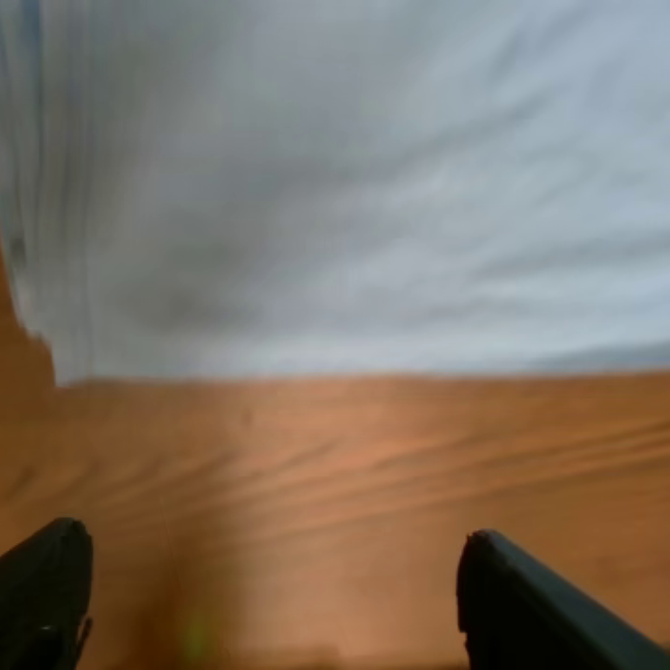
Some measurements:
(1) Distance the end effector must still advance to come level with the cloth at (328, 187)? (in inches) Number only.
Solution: 6
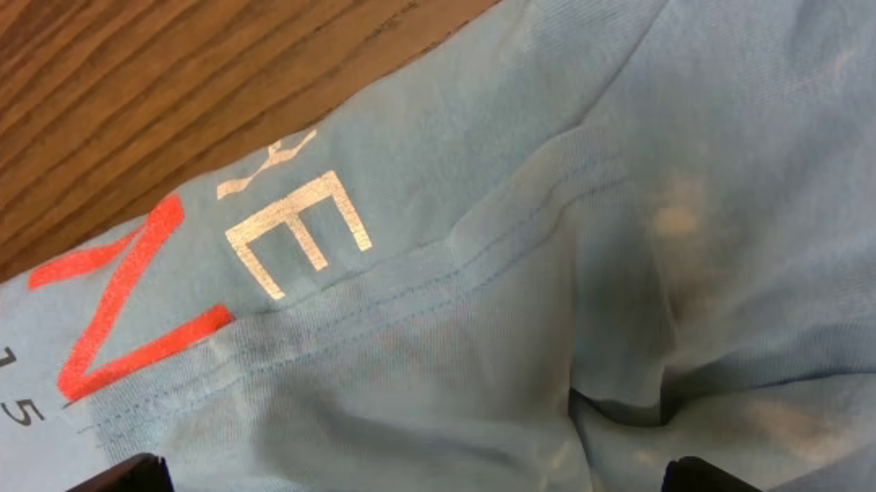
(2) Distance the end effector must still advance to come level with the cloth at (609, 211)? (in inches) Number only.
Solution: 2
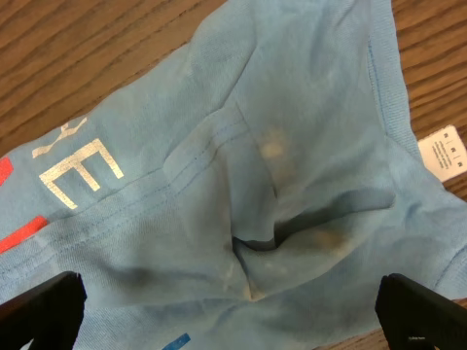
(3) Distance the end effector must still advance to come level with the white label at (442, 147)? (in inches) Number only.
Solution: 4
